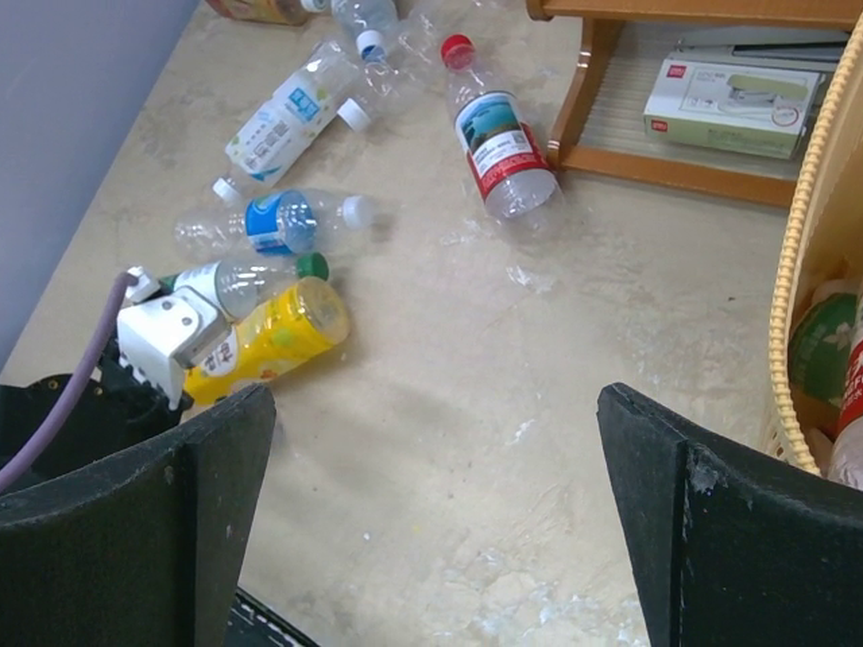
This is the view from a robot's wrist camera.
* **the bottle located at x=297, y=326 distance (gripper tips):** 37.6 cm
